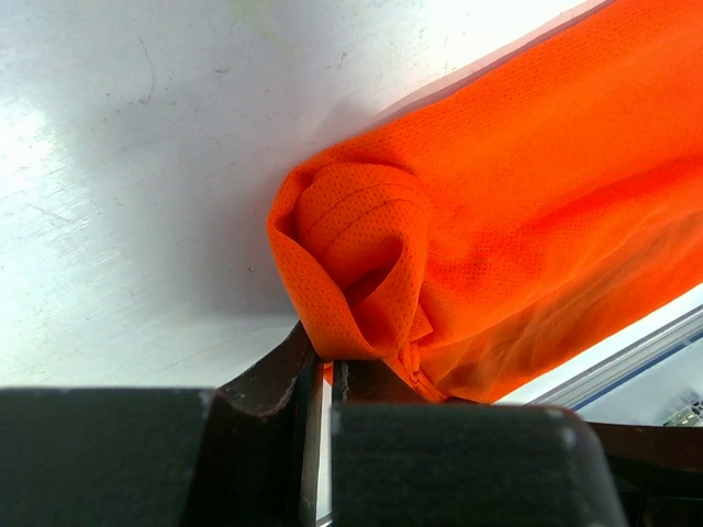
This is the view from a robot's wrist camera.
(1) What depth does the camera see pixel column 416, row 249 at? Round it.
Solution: 0.11 m
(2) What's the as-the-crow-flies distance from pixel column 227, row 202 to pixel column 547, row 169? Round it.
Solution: 0.10 m
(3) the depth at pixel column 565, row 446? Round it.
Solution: 0.03 m
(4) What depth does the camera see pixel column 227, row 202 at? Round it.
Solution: 0.11 m
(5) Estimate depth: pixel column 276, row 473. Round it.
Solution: 0.06 m
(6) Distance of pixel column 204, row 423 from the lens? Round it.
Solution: 0.03 m
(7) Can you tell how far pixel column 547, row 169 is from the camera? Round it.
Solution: 0.14 m
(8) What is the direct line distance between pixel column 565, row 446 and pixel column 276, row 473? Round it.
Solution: 0.04 m
